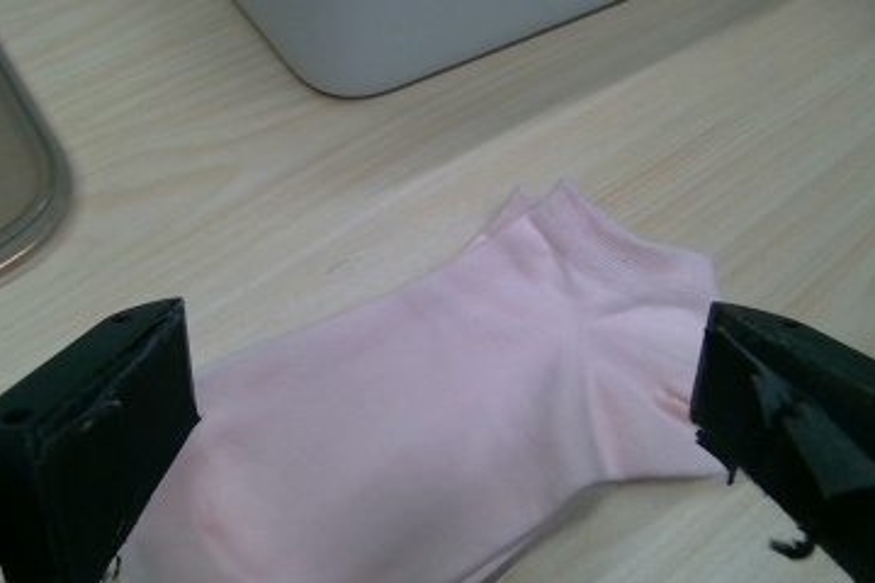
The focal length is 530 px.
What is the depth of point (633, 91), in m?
0.235
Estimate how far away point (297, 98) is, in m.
0.222
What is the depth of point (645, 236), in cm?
19.5
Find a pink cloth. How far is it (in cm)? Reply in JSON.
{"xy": [407, 431], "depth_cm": 15.5}
